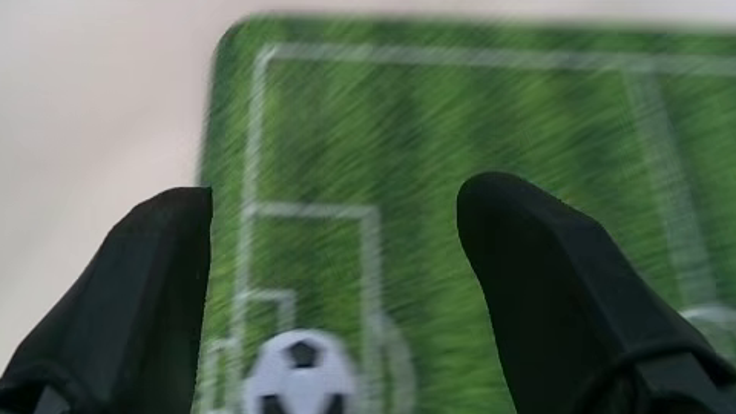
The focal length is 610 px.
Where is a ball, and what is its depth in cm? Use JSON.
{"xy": [301, 391], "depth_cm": 13.0}
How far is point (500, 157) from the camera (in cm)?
15.4
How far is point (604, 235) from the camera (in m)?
0.074
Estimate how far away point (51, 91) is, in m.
0.169
